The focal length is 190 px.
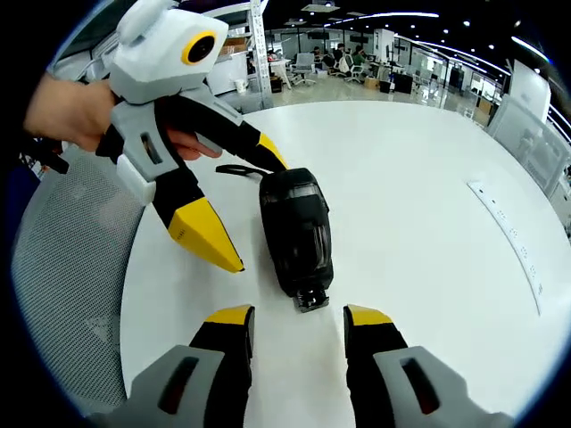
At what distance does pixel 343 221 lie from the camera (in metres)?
0.206

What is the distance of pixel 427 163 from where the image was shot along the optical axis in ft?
0.875

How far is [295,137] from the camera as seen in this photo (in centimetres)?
34.2

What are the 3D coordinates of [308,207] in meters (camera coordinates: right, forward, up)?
(0.010, 0.122, 0.007)

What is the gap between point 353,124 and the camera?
0.370m

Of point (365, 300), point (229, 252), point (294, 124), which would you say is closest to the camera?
point (229, 252)

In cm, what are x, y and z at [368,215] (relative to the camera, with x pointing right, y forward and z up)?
(8.9, 20.8, 0.3)

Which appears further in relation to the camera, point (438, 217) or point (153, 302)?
point (438, 217)

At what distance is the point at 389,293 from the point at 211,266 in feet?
0.594

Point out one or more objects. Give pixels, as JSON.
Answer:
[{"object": "mesh chair", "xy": [72, 295]}]

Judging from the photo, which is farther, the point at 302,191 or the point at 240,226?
the point at 240,226

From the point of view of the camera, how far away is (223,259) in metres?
0.092

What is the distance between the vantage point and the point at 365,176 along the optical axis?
253mm

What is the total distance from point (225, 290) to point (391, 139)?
0.382 meters

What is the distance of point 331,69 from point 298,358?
239.07 inches

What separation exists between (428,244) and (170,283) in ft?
0.966

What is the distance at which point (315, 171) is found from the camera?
267mm

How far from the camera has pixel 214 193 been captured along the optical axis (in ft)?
0.853
